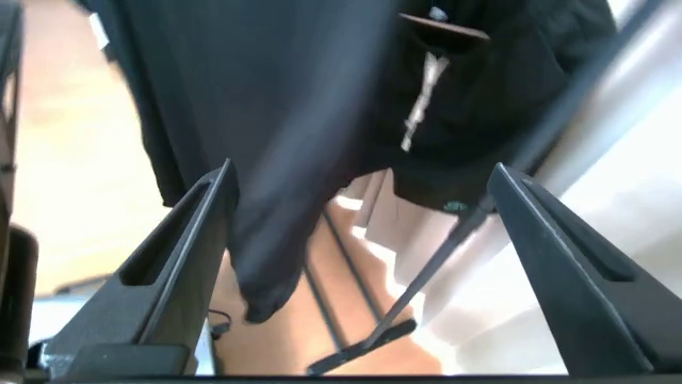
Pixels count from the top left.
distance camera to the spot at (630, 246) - 50 cm
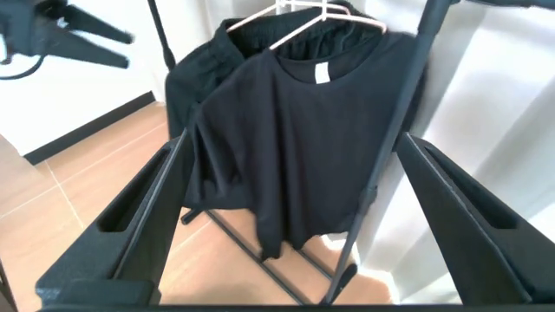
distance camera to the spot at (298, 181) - 69 cm
